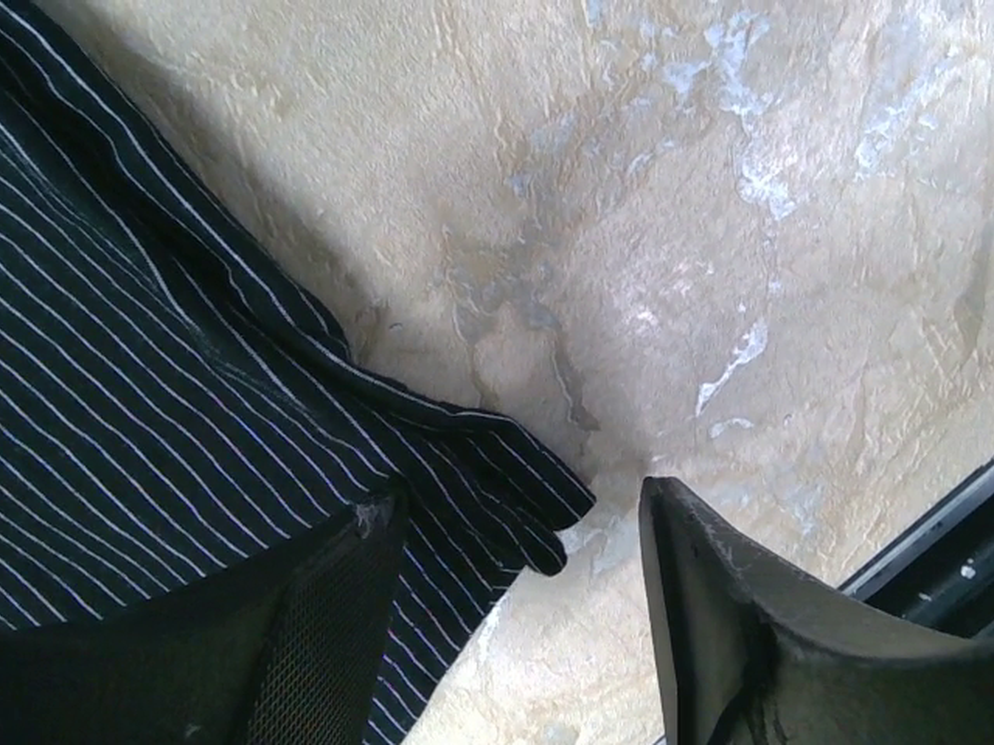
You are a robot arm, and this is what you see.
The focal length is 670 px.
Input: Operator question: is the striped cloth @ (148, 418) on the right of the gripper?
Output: No
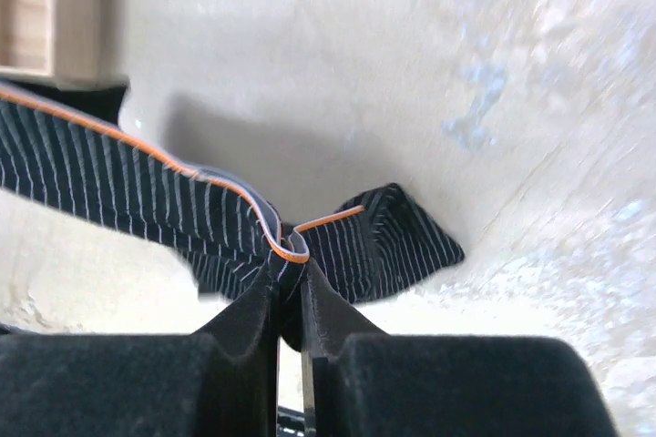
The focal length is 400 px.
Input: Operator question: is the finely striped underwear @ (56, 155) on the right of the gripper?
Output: No
